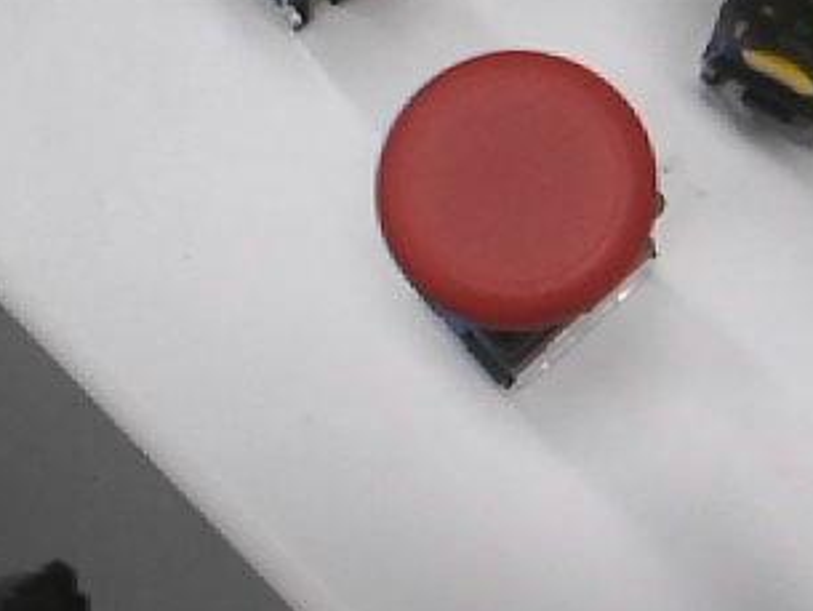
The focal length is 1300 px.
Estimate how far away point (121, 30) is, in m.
0.26
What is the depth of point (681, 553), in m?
0.24
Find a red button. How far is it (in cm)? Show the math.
Pixel: (521, 169)
Edges: (393, 253), (641, 129)
Size in pixels = sqrt((641 - 393)^2 + (253 - 129)^2) = 277 px
Actual size: about 3.7 cm
Distance = focal length * actual size / size in pixels = 1300 * 3.7 / 277 = 17.4 cm
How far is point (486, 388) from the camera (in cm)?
24.3
